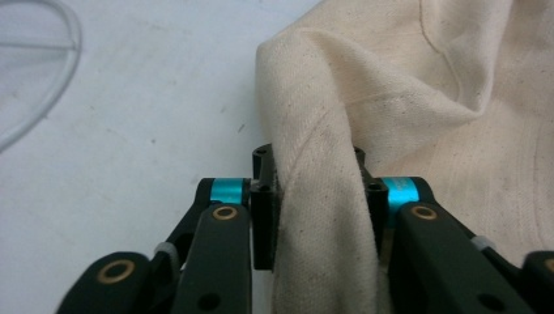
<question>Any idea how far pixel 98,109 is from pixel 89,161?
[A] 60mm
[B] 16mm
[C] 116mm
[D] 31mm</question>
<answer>D</answer>
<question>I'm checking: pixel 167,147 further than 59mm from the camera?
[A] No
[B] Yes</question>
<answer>B</answer>
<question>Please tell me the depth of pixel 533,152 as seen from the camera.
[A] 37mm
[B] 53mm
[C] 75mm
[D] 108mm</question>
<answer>D</answer>
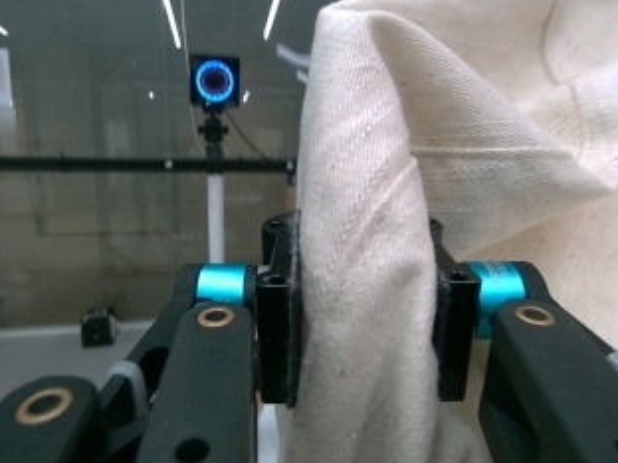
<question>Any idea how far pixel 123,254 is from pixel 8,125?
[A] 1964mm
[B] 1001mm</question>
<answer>B</answer>
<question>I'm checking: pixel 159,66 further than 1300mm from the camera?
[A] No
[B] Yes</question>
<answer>B</answer>
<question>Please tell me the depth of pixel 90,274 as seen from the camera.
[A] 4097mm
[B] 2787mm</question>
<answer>B</answer>
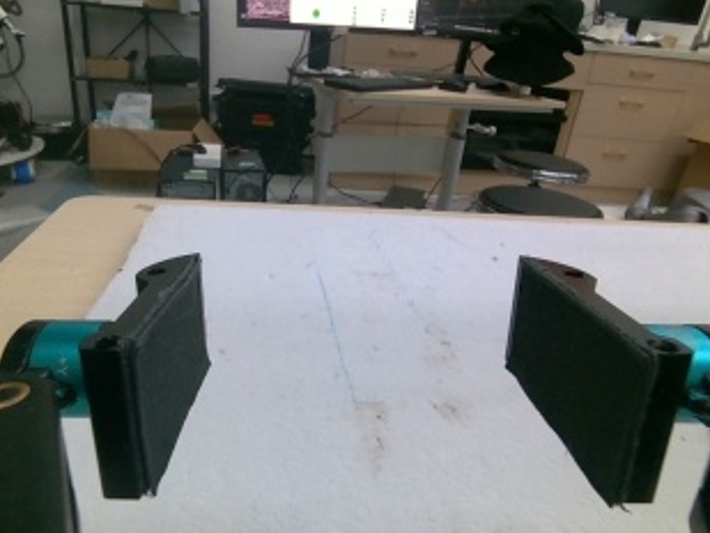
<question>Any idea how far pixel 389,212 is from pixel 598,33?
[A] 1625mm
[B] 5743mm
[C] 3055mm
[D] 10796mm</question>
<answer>C</answer>
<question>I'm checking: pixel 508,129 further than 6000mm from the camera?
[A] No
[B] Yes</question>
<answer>A</answer>
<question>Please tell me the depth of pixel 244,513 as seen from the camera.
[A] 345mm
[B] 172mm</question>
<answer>B</answer>
